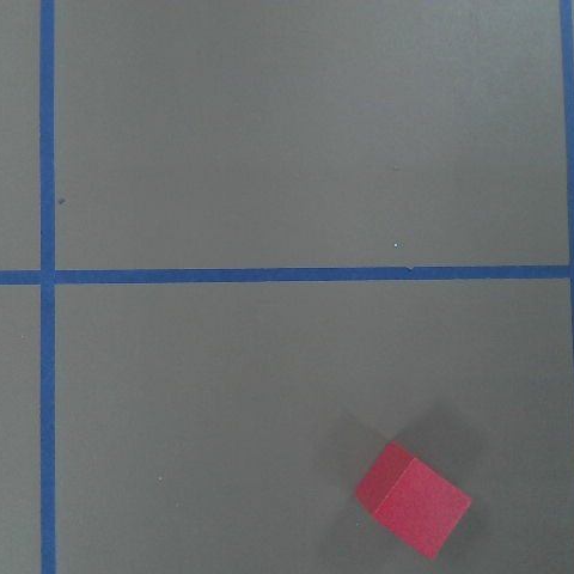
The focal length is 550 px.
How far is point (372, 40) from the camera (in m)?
0.43
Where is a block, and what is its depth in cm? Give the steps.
Location: (408, 496)
Opposite edges: (389, 529), (433, 470)
Span in pixels = √((433 − 389)² + (529 − 470)²) = 74 px
Physical span ≈ 4.8 cm
Depth = focal length × physical span / span in pixels = 550 × 4.8 / 74 = 35.7 cm
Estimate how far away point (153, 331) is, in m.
0.41
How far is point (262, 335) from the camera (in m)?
0.41
